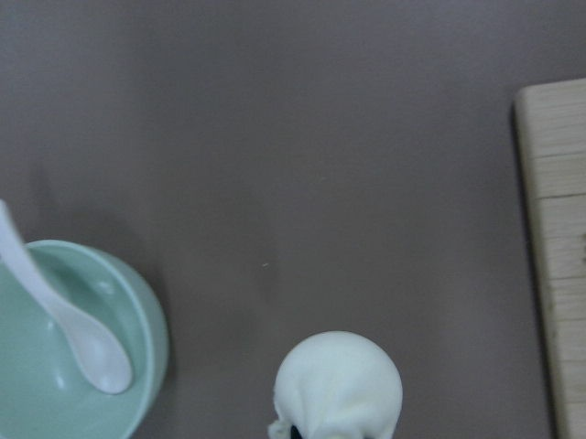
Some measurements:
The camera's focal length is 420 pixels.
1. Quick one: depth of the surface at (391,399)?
The depth is 14.5 cm.
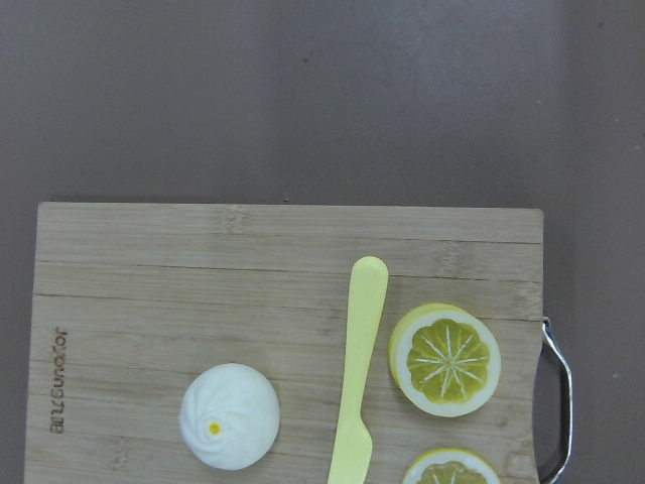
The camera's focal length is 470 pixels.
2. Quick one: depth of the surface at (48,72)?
The depth is 33.8 cm.
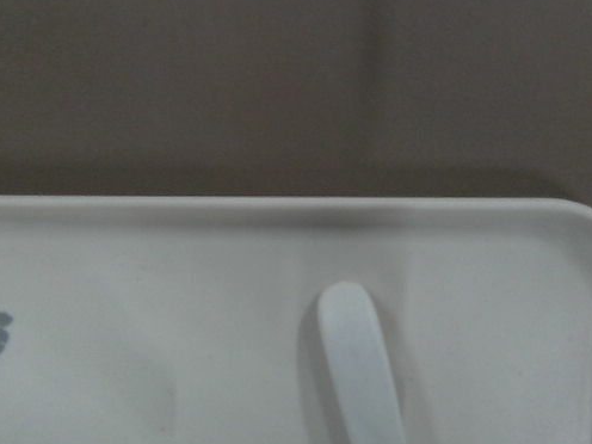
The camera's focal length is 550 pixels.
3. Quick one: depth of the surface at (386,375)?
The depth is 17.2 cm.
